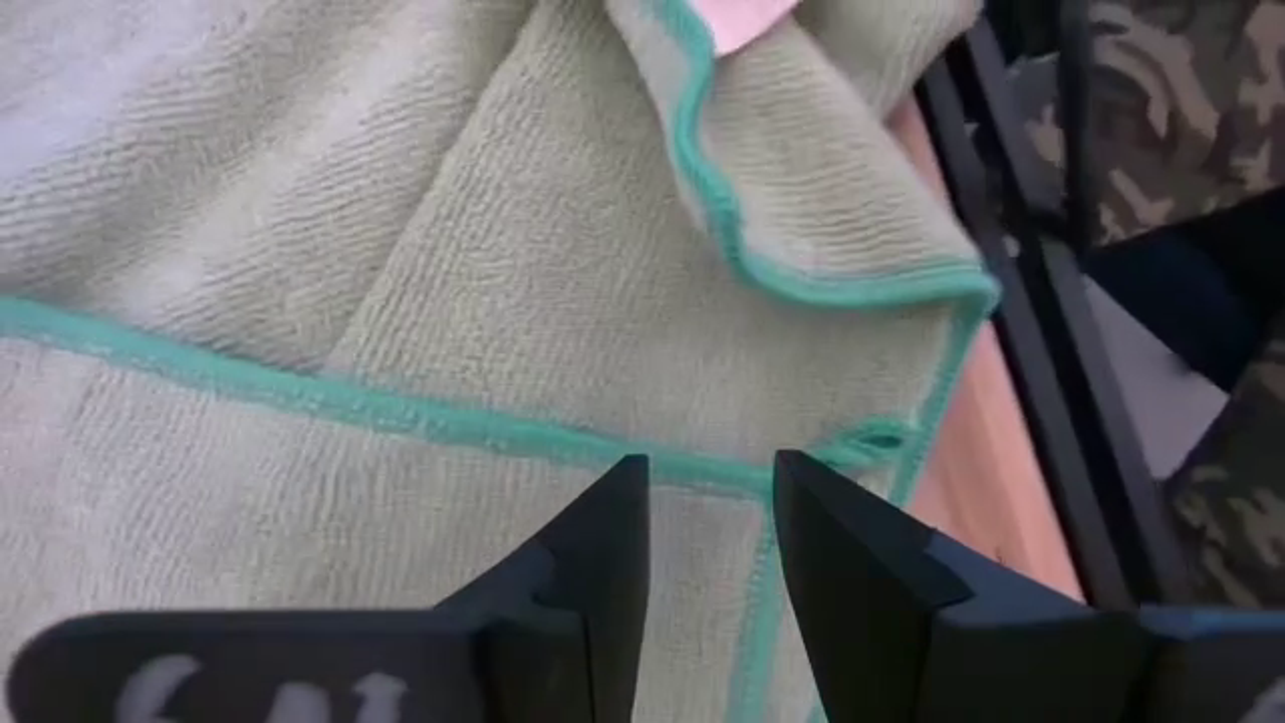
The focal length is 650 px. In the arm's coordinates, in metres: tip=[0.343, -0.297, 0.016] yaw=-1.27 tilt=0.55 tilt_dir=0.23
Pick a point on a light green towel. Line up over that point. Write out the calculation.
Light green towel: at (444, 248)
Where the gripper would land: (697, 484)
Gap right in the image: about -0.048 m
Gap up in the image: about 0.044 m
Image right, in the arm's axes = (cos(yaw), sin(yaw)) = (cos(-1.27), sin(-1.27)) = (0.296, -0.955)
Image up, in the arm's axes = (-sin(yaw), cos(yaw)) = (0.955, 0.296)
Move = gap right * image right + gap up * image up = -0.048 * (0.296, -0.955) + 0.044 * (0.955, 0.296) = (0.028, 0.059) m
Goal = tip + move = (0.343, -0.297) + (0.028, 0.059) = (0.371, -0.238) m
Distance to move = sqrt(0.028^2 + 0.059^2) = 0.065 m
Lined up before moving (within 0.02 m)? 0.065 >= 0.02, so no
